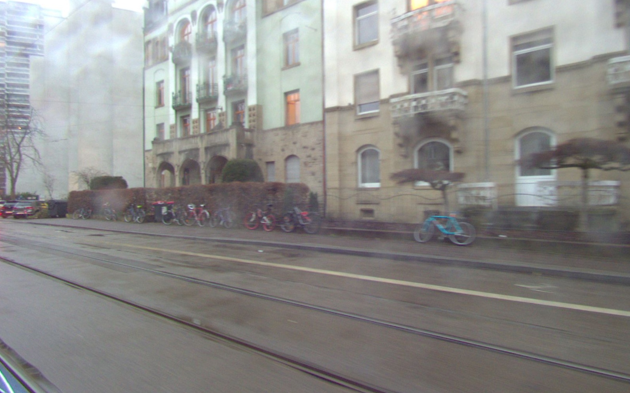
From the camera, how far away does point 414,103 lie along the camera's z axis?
1609 centimetres

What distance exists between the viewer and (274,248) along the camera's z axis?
11547 millimetres

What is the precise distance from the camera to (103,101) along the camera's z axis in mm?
44172

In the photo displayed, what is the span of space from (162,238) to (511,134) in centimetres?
1414

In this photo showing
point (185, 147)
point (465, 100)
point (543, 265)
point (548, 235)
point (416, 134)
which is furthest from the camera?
point (185, 147)

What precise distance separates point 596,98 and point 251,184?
13178 millimetres

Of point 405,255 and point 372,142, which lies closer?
point 405,255

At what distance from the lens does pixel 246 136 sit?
23.7m

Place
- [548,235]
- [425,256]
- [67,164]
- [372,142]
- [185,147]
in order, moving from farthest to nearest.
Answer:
[67,164] → [185,147] → [372,142] → [548,235] → [425,256]

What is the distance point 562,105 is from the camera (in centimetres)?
1413

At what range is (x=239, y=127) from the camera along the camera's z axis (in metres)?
22.8

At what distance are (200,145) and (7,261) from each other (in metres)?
16.0

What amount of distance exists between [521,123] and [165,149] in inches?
880

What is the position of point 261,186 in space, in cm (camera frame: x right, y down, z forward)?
(-239, -45, 1740)

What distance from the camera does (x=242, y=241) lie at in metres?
12.8

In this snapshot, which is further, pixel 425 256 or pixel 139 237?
pixel 139 237

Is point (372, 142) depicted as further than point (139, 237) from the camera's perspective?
Yes

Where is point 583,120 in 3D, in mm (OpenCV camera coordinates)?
(9450, -2615, 13732)

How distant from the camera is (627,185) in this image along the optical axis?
1264 cm

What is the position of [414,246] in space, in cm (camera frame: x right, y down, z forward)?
(277, 136, 1100)

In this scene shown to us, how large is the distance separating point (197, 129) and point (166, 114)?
18.0ft

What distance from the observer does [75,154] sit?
47.8 meters

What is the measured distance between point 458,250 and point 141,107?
123ft
